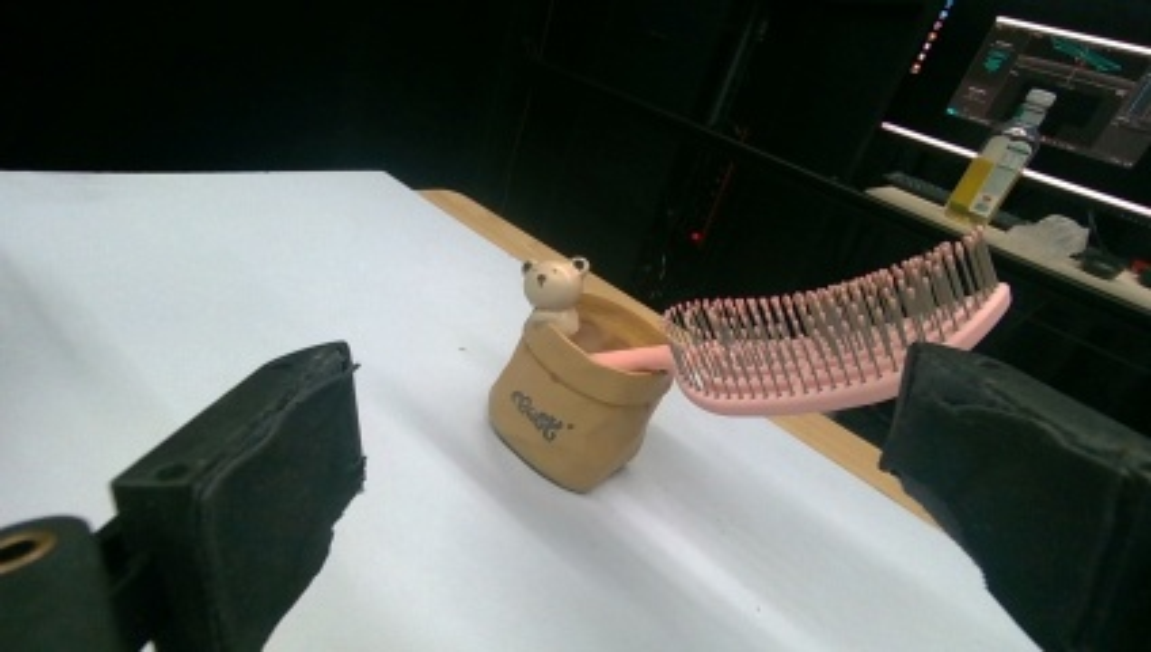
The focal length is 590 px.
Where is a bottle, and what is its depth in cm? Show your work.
Location: (997, 156)
Edges: (985, 143), (1021, 167)
Span in the image = √((1021 − 985)² + (167 − 143)²) = 43 px
Real span ≈ 7.6 cm
Depth = focal length × real span ÷ span in the image = 590 × 7.6 ÷ 43 = 104.3 cm
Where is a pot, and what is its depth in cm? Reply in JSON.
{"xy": [579, 408], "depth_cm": 27.6}
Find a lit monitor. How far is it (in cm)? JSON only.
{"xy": [1065, 66], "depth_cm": 120.2}
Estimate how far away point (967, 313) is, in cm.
17.6
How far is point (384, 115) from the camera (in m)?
1.325
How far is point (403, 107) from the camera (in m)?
1.346
